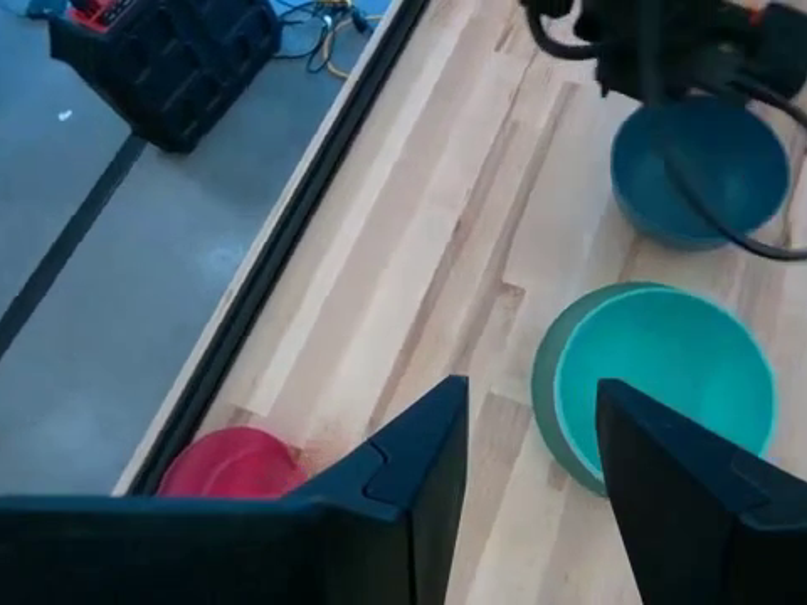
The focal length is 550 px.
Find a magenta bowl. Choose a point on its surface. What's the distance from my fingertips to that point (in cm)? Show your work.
Where the fingertips would meet: pixel (531, 403), depth ≈ 11.0 cm
Magenta bowl: pixel (234, 462), depth ≈ 44.4 cm
Ahead = object depth − fingertip depth = 44.4 − 11.0 = 33.4 cm
Right of the fingertips ≈ -21.2 cm
Down from the fingertips ≈ 10.8 cm
Total distance = √(ahead² + right² + down²) = √(33.4² + (-21.2)² + 10.8²) = 41.0 cm
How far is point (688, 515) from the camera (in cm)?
6.8
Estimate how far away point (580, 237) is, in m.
0.526
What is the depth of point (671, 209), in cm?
51.5
